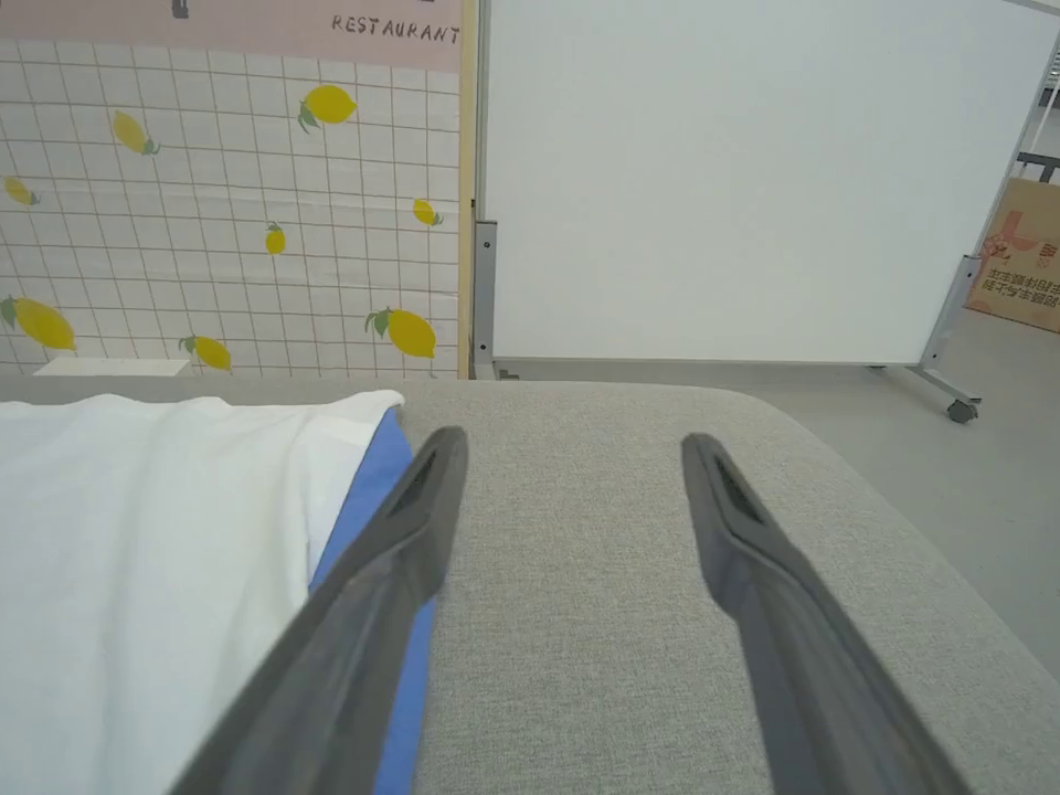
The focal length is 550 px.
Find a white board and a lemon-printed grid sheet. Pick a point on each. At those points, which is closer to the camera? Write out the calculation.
White board: pixel (753, 147), depth ≈ 103.8 cm
Lemon-printed grid sheet: pixel (154, 202), depth ≈ 80.7 cm
Comparison: 80.7 < 103.8
Answer: lemon-printed grid sheet
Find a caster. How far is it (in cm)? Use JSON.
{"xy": [964, 412], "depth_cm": 123.8}
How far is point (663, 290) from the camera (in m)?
1.155
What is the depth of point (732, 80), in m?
0.974
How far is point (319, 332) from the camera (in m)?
0.945
